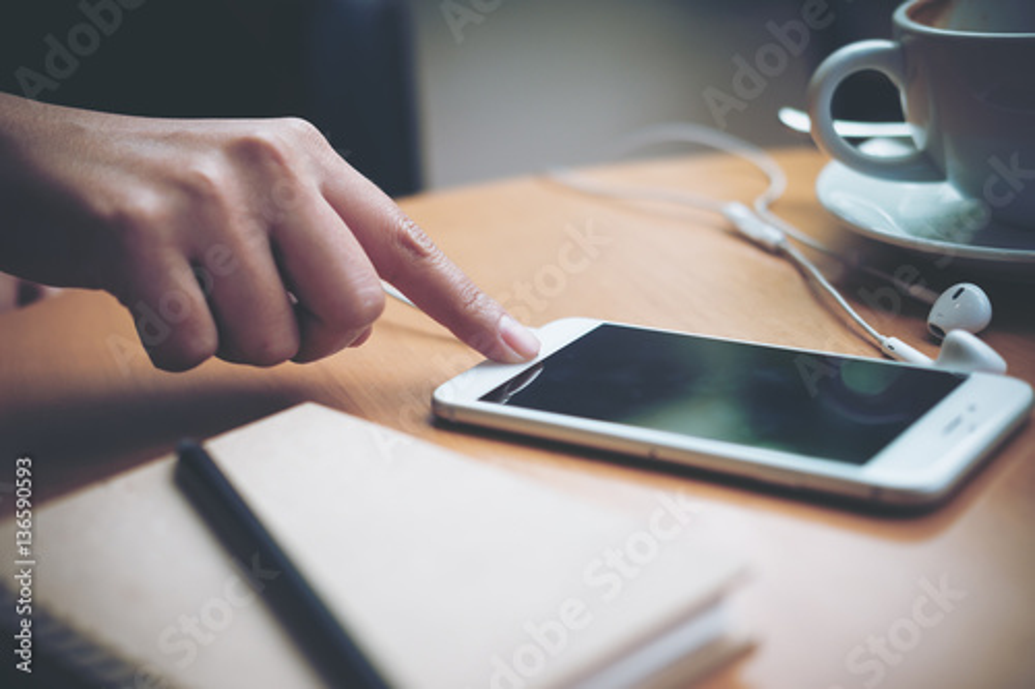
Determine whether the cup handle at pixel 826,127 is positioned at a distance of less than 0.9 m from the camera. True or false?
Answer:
True
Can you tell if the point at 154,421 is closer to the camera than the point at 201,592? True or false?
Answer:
False
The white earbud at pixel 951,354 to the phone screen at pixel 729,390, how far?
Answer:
0.060 m
